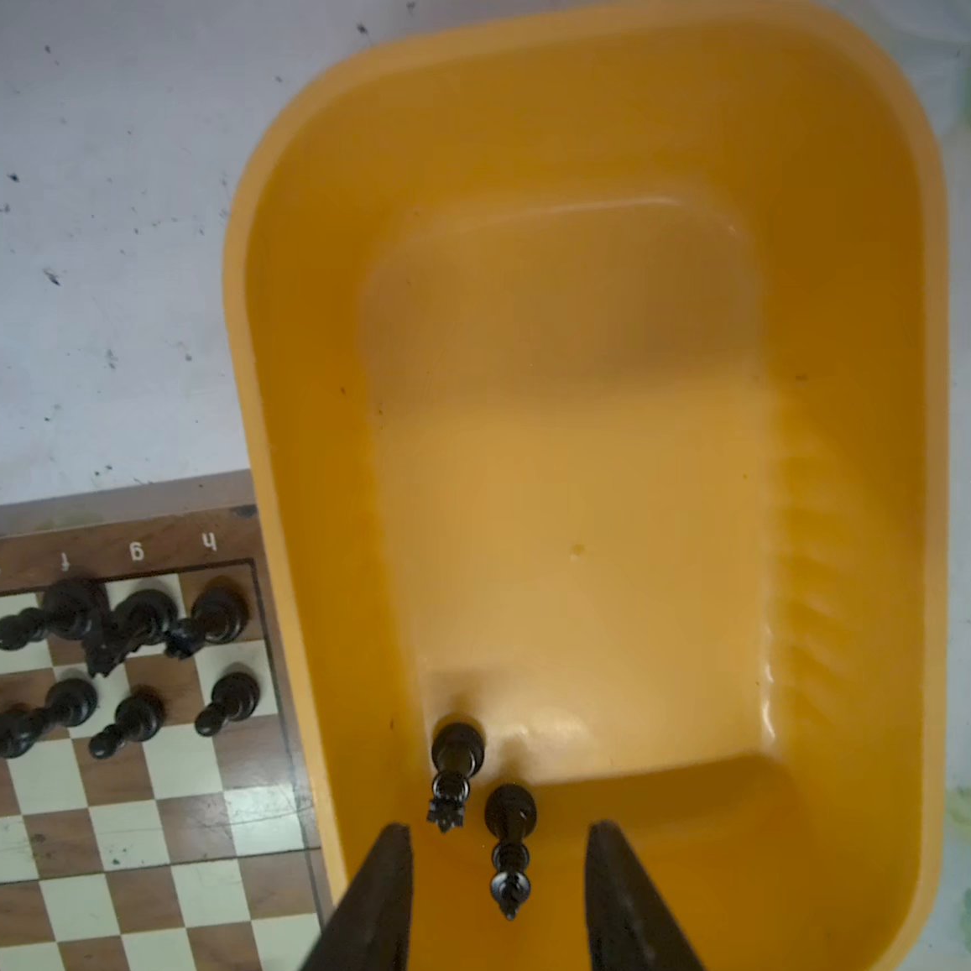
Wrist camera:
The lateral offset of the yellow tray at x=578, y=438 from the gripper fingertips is 3 cm to the right.
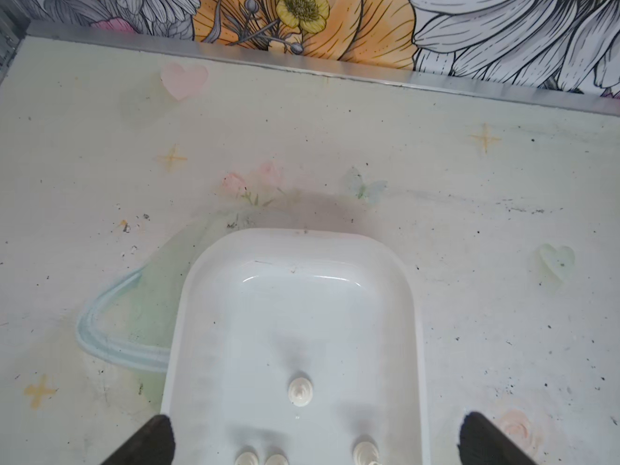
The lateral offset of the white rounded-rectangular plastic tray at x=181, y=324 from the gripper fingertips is 9 cm to the left.
